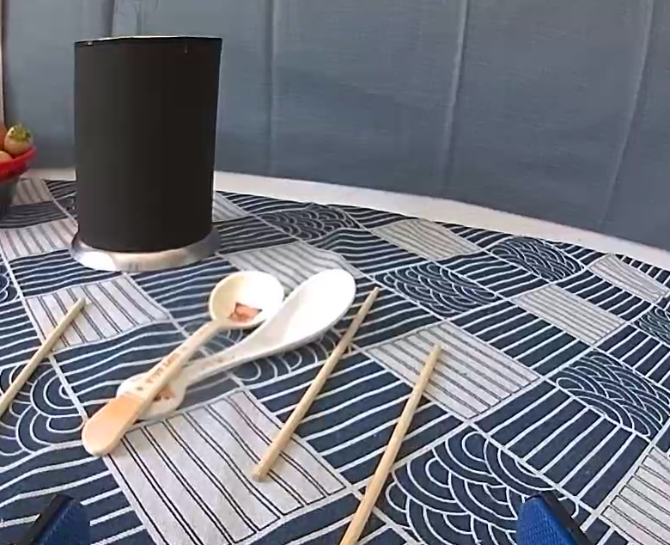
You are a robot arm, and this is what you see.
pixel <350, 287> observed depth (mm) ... 286
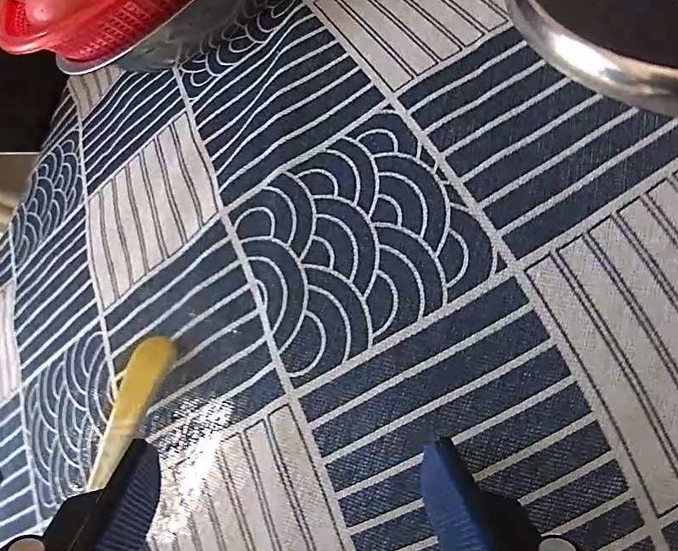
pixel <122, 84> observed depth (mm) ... 268
